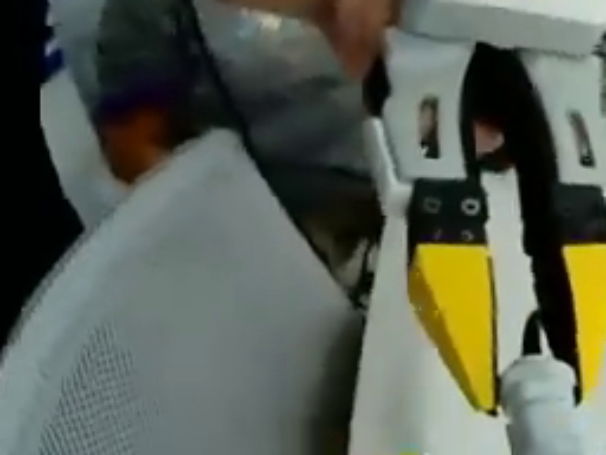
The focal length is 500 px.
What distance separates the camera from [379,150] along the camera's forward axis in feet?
0.536

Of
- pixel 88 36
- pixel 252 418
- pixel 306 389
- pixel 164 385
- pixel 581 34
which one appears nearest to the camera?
pixel 581 34

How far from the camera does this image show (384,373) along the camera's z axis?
1.099 feet

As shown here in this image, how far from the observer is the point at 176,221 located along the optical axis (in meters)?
0.292

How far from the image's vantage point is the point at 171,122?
0.733 m

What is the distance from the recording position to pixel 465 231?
0.481 feet

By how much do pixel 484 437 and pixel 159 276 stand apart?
21.5 centimetres

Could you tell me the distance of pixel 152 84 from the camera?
2.288ft

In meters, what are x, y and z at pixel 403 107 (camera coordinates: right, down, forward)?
(0.032, -0.040, 0.161)

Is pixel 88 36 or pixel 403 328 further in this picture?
pixel 88 36

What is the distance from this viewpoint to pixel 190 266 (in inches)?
11.58

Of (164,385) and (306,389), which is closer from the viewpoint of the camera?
(164,385)

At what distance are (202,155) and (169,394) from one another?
144mm

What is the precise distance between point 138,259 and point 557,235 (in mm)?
214

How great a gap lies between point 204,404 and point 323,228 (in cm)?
56.7

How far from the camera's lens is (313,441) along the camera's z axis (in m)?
0.320

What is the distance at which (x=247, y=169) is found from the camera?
0.344 m

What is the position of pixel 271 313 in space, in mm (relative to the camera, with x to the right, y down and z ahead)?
(-23, 56, 332)

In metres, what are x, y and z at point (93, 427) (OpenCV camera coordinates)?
(-0.112, 0.093, 0.220)

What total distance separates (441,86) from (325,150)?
589mm

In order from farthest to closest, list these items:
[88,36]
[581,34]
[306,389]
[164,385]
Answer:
[88,36] > [306,389] > [164,385] > [581,34]

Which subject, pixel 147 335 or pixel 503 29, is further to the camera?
pixel 147 335

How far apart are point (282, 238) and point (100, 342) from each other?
159 mm
